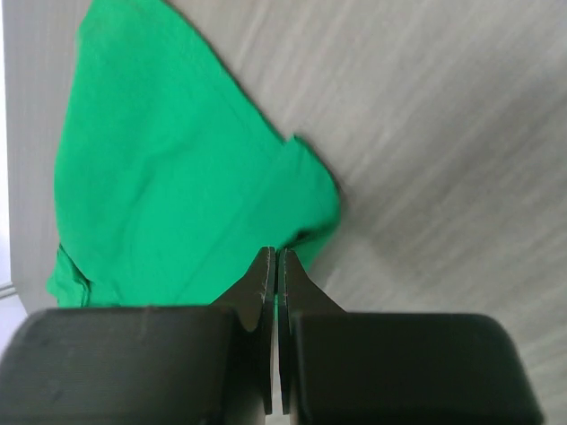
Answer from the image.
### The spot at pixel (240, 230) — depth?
around 0.249 m

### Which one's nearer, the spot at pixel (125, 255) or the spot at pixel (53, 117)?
the spot at pixel (125, 255)

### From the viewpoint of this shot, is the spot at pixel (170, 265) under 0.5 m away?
yes

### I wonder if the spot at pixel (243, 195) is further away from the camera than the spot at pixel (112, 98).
no

